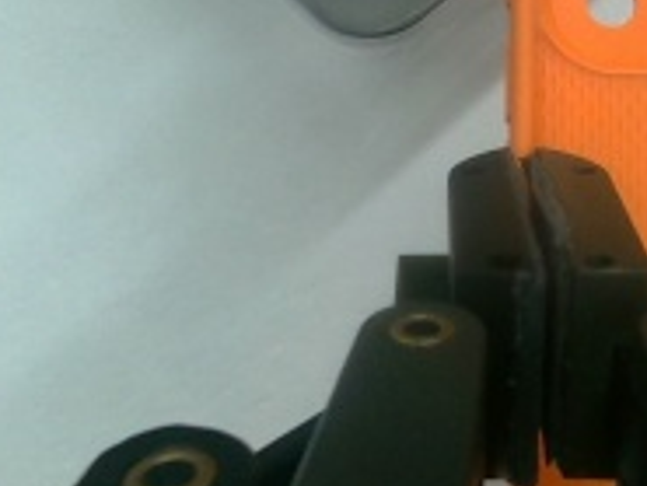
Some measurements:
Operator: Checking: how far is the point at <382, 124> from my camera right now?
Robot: The z-distance from the camera to the point at <382, 124> is 0.200 m.
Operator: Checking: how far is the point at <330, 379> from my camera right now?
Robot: The z-distance from the camera to the point at <330, 379> is 0.185 m.
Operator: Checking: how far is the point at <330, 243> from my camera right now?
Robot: The z-distance from the camera to the point at <330, 243> is 0.194 m.
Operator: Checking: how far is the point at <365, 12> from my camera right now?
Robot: The z-distance from the camera to the point at <365, 12> is 0.208 m.
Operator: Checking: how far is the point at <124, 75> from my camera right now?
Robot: The z-distance from the camera to the point at <124, 75> is 0.217 m.
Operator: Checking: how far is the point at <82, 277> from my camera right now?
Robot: The z-distance from the camera to the point at <82, 277> is 0.203 m.
